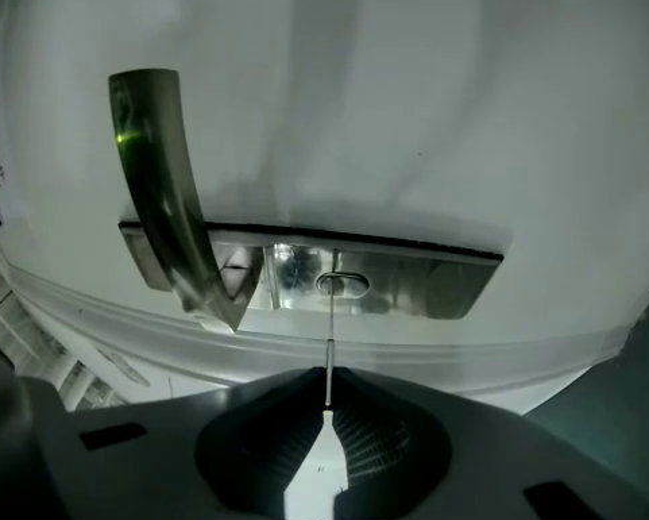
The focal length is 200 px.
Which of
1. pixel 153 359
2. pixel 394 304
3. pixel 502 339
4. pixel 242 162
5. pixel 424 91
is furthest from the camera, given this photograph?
pixel 153 359

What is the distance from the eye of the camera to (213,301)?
9.8cm

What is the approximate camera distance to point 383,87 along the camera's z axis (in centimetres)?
8.8

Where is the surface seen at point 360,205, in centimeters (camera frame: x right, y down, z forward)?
(2.3, -3.5, 12.8)

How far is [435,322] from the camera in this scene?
189 millimetres

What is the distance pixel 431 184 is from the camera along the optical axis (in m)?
0.115

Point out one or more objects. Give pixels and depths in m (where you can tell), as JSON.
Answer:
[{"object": "thin metal key", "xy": [329, 366]}, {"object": "oval keyhole", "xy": [343, 285], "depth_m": 0.154}]

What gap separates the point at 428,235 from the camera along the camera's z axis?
135mm

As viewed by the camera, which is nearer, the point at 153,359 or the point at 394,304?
the point at 394,304

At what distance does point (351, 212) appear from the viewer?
13.1 cm

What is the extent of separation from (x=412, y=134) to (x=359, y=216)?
0.059 meters

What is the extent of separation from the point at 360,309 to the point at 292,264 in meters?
0.071

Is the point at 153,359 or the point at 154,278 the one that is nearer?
the point at 154,278

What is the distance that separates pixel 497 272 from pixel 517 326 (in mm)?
123

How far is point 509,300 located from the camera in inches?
6.50

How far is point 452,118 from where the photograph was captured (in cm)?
9.1

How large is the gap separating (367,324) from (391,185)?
135 millimetres

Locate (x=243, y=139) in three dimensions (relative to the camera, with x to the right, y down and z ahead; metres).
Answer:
(-0.048, -0.072, 0.108)
